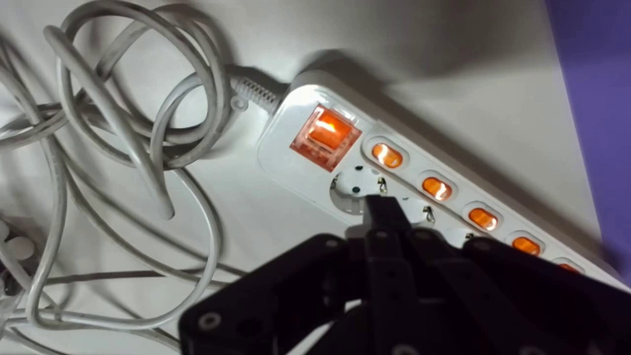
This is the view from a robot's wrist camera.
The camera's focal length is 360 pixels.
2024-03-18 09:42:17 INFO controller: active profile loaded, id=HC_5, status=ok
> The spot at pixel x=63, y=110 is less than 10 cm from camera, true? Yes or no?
No
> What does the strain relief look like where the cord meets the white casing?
It has a ribbed texture.
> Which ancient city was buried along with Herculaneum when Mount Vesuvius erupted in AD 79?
Pompeii
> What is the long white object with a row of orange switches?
It is a power strip.
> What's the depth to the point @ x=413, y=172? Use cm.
23.9 cm
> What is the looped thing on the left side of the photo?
A white cable
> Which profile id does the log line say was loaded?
HC_5
